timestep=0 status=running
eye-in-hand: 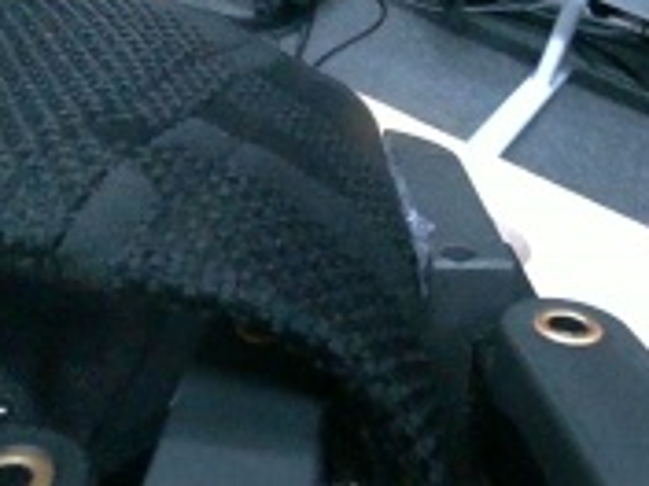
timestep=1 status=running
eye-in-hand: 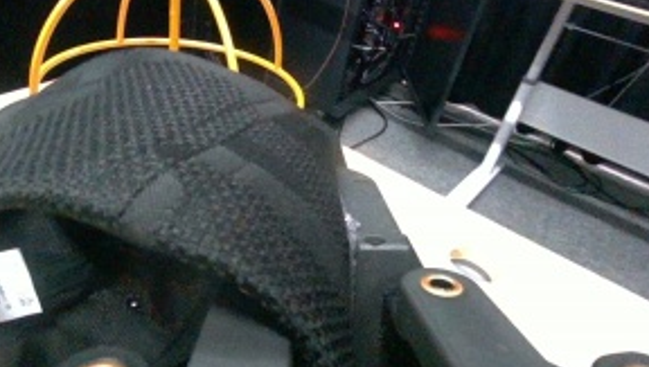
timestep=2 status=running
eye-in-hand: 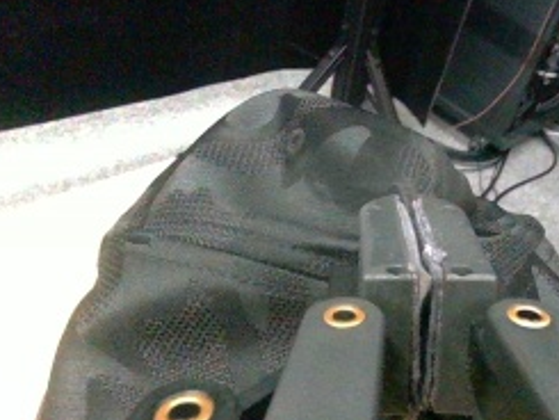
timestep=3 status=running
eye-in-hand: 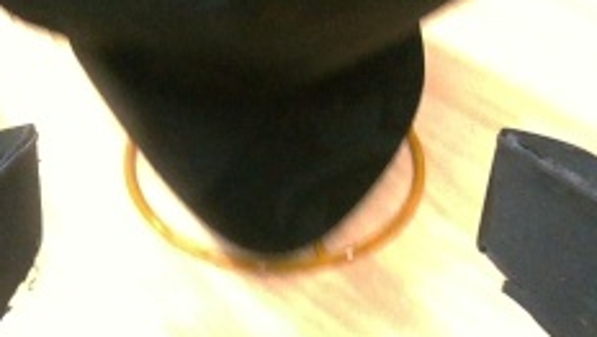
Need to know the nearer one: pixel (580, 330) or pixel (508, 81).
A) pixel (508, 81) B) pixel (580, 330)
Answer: B) pixel (580, 330)
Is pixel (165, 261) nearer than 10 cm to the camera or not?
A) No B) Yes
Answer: A) No
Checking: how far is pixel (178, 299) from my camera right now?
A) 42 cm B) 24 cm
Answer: B) 24 cm
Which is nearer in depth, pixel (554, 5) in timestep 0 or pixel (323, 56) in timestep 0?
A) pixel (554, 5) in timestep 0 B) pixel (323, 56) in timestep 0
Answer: B) pixel (323, 56) in timestep 0
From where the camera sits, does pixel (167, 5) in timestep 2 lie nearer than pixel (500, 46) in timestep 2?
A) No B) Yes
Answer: B) Yes
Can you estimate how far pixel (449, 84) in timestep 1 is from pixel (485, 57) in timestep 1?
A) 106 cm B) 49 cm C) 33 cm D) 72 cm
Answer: B) 49 cm
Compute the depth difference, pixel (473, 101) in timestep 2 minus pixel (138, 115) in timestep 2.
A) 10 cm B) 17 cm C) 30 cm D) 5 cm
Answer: C) 30 cm
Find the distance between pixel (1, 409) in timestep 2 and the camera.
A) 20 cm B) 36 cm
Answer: B) 36 cm
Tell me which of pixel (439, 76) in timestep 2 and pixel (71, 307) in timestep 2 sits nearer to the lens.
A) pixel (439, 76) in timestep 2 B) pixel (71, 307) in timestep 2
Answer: B) pixel (71, 307) in timestep 2
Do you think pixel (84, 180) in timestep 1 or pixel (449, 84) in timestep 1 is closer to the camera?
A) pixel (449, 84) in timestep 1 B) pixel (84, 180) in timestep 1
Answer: B) pixel (84, 180) in timestep 1
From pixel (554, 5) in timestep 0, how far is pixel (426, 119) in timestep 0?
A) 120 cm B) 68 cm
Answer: B) 68 cm
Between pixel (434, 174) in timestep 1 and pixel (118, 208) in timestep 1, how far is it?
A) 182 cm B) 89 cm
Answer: A) 182 cm
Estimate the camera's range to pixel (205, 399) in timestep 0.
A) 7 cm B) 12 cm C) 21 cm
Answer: A) 7 cm
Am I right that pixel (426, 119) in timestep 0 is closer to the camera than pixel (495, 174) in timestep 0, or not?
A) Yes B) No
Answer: B) No
